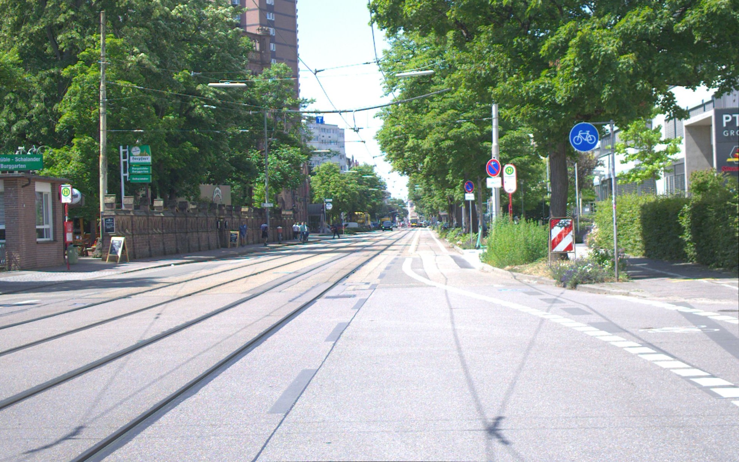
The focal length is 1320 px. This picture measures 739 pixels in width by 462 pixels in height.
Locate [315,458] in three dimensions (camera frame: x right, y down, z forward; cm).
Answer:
(-33, 146, 837)

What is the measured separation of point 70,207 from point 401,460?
4568 centimetres

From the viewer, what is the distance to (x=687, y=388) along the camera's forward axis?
11.1m

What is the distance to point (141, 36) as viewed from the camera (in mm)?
67053

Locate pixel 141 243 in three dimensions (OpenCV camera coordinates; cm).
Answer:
(-1017, 74, 5950)

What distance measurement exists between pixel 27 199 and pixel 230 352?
3297 centimetres

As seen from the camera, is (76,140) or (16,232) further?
(76,140)

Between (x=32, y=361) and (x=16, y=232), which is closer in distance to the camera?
(x=32, y=361)

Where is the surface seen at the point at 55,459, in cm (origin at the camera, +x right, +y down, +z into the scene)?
(-206, 153, 873)

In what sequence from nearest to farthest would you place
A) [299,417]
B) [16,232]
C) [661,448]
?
1. [661,448]
2. [299,417]
3. [16,232]

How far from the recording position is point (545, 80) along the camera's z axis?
30.5m

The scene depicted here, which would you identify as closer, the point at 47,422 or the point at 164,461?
the point at 164,461

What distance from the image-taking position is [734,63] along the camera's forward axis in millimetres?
27324

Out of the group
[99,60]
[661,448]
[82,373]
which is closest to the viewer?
[661,448]

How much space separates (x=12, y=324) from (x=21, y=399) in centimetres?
1076

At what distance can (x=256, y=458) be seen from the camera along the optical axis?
8.41 metres

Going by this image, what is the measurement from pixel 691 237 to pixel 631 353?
21495mm

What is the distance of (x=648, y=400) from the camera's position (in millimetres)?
10539

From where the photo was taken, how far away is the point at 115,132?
192ft

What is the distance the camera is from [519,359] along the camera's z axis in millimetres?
13669

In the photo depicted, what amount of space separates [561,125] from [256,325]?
10.1m

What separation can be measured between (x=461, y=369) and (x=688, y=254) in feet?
79.3

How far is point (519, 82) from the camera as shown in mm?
27503
